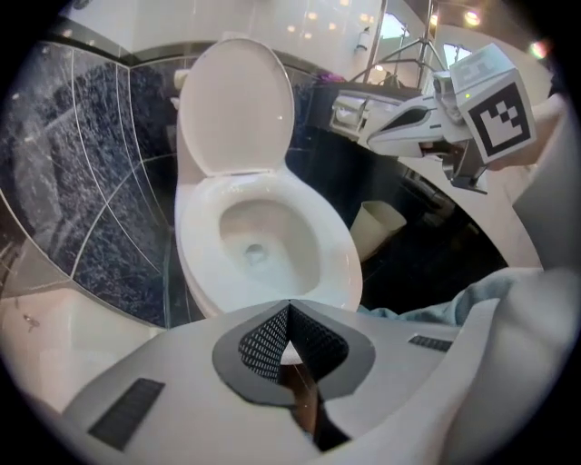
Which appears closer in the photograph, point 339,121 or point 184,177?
point 184,177

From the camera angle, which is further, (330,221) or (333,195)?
(333,195)

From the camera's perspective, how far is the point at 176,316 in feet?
1.443

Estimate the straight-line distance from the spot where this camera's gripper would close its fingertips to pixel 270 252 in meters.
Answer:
0.392

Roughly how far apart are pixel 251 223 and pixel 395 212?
30.48 inches

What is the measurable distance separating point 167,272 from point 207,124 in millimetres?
676

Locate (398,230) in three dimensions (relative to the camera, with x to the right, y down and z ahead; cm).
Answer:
(55.6, 0.0, 58.6)

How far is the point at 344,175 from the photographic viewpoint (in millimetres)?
854

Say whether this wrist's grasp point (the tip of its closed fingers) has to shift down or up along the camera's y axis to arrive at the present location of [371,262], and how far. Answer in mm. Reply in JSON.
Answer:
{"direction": "down", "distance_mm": 156}

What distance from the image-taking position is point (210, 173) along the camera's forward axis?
368 millimetres

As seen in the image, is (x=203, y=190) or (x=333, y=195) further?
(x=333, y=195)

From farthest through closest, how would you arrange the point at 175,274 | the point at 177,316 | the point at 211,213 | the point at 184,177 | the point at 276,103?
the point at 175,274
the point at 177,316
the point at 184,177
the point at 276,103
the point at 211,213

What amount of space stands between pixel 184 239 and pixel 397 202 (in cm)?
95.6

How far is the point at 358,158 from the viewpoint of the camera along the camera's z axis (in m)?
0.728

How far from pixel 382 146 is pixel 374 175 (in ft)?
2.442

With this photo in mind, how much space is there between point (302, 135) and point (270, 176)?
1.534 ft

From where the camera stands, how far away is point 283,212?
0.425 meters

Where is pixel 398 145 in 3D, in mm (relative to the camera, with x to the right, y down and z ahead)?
(128, -98, 118)

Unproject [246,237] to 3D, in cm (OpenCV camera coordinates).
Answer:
(-14.8, 2.6, 47.6)

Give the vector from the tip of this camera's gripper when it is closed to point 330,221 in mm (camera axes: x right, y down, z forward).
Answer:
(101, -76, 230)

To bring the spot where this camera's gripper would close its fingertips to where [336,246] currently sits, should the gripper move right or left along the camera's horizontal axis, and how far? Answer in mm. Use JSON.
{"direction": "right", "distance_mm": 101}

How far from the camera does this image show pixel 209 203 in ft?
1.032

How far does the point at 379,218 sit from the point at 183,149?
3.241ft

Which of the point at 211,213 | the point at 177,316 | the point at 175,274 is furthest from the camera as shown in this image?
the point at 175,274

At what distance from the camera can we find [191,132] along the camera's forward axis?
0.286 m

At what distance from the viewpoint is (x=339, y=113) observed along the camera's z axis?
0.433 metres

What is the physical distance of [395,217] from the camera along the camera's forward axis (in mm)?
669
